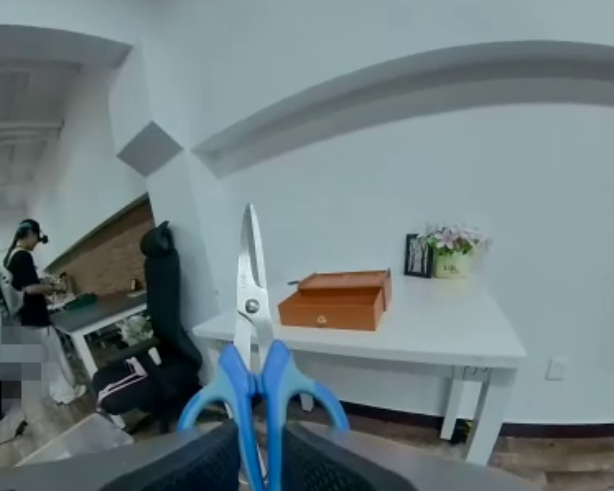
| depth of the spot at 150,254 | 1314mm. |
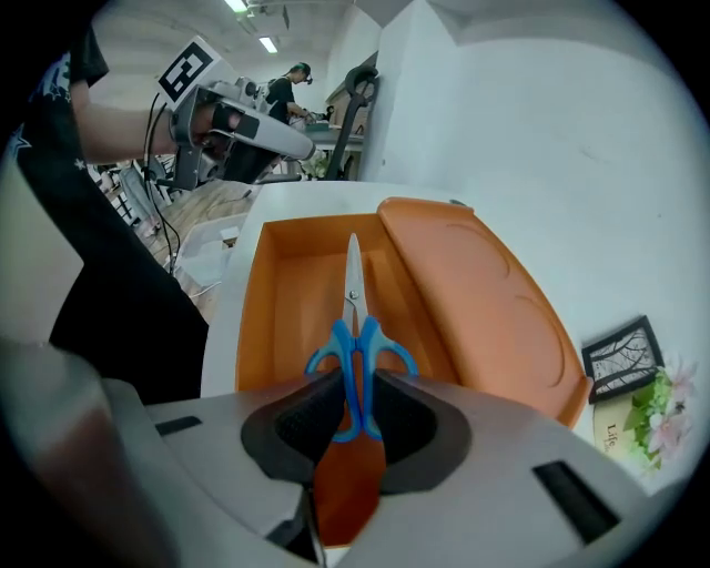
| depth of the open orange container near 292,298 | 186mm. |
